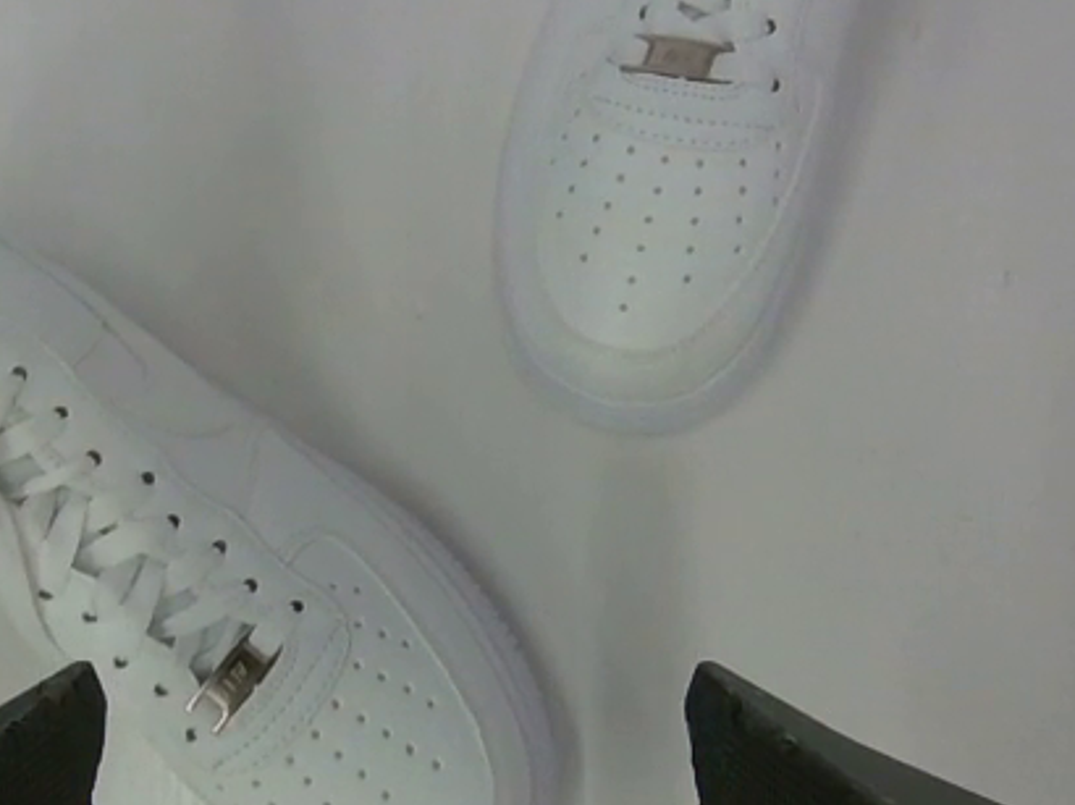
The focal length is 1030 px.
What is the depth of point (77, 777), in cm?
13.6
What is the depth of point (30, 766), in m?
0.118
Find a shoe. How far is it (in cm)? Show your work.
Pixel: (276, 628)
Edge pixels: (23, 633), (233, 399)
Size in the image = √((233 - 23)² + (633 - 399)²) = 314 px
Actual size ≈ 8.8 cm
Distance from the camera = focal length × actual size / size in the image = 1030 × 8.8 / 314 = 28.9 cm
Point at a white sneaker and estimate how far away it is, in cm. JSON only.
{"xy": [688, 51], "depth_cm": 26.5}
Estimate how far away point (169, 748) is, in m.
0.269
